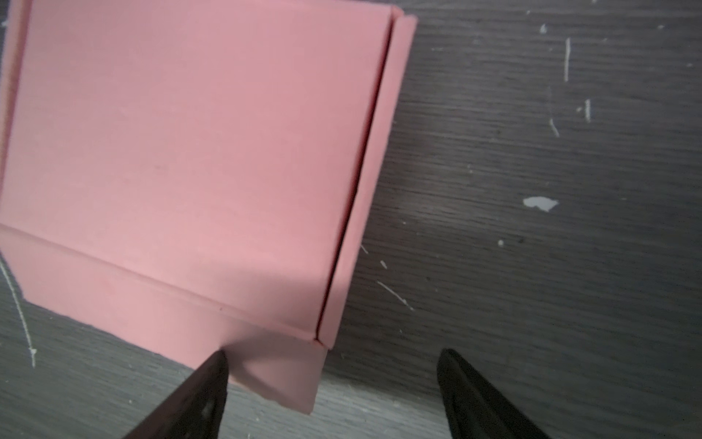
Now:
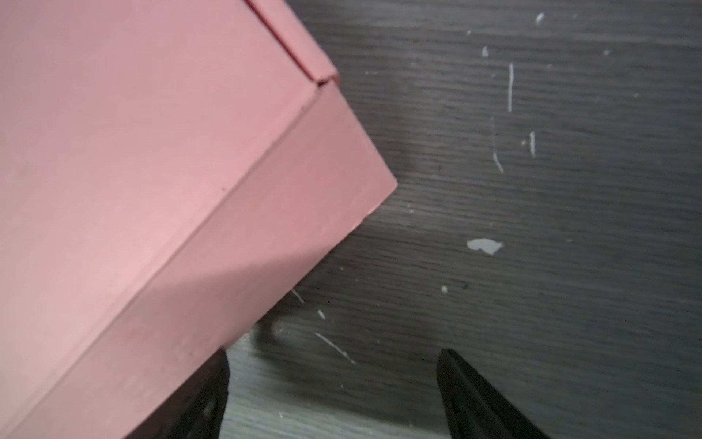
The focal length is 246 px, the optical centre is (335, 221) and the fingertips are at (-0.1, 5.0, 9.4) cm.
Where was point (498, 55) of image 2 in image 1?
[556, 31]
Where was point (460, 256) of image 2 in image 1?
[516, 213]
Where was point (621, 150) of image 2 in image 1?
[676, 115]
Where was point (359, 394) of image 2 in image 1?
[417, 339]
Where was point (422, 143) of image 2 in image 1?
[483, 111]
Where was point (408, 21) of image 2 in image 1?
[471, 4]
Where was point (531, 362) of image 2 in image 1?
[584, 313]
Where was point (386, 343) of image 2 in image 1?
[444, 292]
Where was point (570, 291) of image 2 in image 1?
[624, 247]
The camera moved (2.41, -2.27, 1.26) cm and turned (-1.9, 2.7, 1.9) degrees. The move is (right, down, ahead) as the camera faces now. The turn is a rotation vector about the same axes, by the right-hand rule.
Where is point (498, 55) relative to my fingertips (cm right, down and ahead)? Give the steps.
Match in image 1: (556, 31)
Lens distortion: small
With the camera's turn undone = (556, 31) rotated by (1.9, -2.7, -1.9) degrees = (535, 19)
Disparity in x = 535 - 498 = 37 px
Pixels from centre = 535 - 335 = 200 px
Depth = (focal length * move right - pixels from centre * move ahead) / disparity = (246 * 2.41 - 200 * 1.26) / 37 = (592.86 - 252) / 37 = 340.86 / 37 = 9.2 cm
Right of the camera ≈ 6.2 cm
Down from the camera ≈ -5.9 cm
Offset = (right, down, depth) - fingertips = (6.2, -5.9, 9.2) - (-0.1, 5.0, 9.4) = (6.3, -10.9, -0.2) cm
If I closed now, would that point be between the fingertips? no
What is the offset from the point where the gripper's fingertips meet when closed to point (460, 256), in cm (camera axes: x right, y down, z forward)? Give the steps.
Match in image 1: (516, 213)
Lens distortion: small
With the camera's turn undone = (516, 213) rotated by (1.9, -2.7, -1.9) degrees = (499, 200)
Disparity in y = 200 - 256 = -56 px
Pixels from centre = 200 - 221 = -21 px
Depth = (focal length * move down - pixels from centre * move ahead) / disparity = (246 * (-2.27) - (-21) * 1.26) / (-56) = (-558.42 - (-26.46)) / (-56) = -531.96 / (-56) = 9.5 cm
Right of the camera = (x - centre x) * depth / focal length = (460 - 335) * 9.5 / 246 = 4.8 cm
Down from the camera = (y - centre y) * depth / focal length = (256 - 221) * 9.5 / 246 = 1.4 cm
Offset = (right, down, depth) - fingertips = (4.8, 1.4, 9.5) - (-0.1, 5.0, 9.4) = (4.9, -3.6, 0.1) cm
If I closed now, would that point be between the fingertips? no
